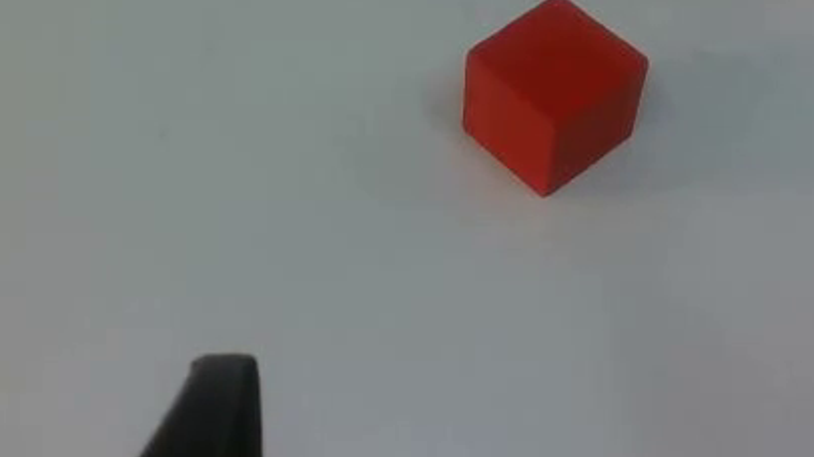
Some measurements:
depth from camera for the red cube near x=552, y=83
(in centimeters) 45.4 centimeters
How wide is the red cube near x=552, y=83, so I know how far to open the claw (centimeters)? 6.8 centimeters
